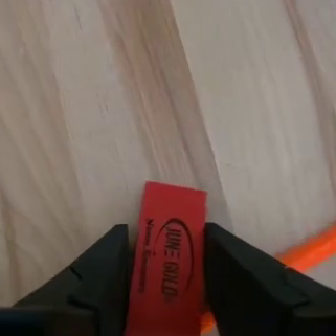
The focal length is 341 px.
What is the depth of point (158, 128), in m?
0.093
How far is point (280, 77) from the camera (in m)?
0.097
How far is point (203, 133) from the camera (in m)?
0.094
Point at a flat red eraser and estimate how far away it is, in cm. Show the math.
Pixel: (168, 264)
Opposite edges: (134, 270), (203, 280)
Apparent span = sqrt((203 - 134)**2 + (280 - 270)**2) = 70 px
True span ~ 1.8 cm
Distance from the camera = focal length * true span / apparent span = 341 * 1.8 / 70 = 8.8 cm
